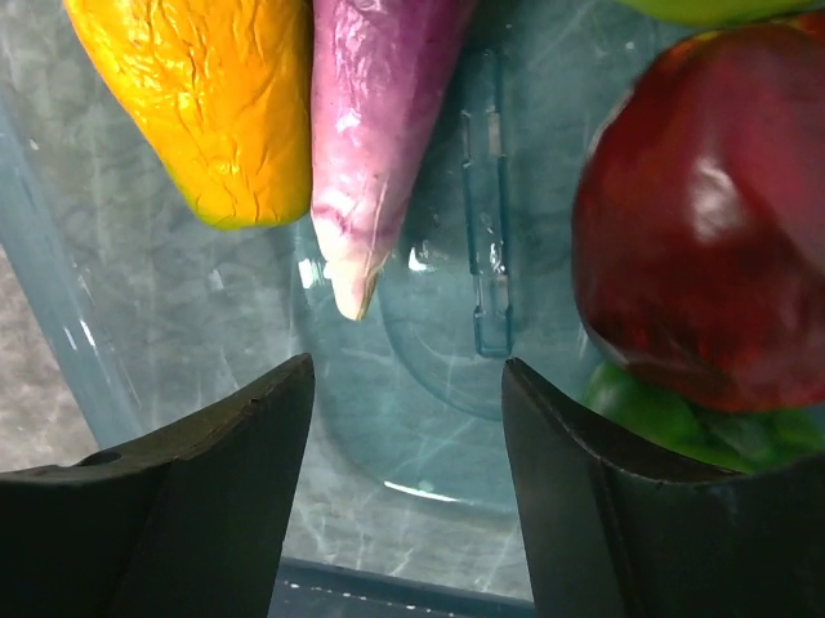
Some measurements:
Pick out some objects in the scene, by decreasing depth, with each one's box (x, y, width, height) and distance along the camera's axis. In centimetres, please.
- clear plastic bin: [0, 0, 687, 597]; 25.6 cm
- yellow mango toy: [64, 0, 248, 228]; 12.8 cm
- green plastic vegetable: [581, 363, 244, 110]; 12.2 cm
- dark red apple: [572, 12, 253, 400]; 9.7 cm

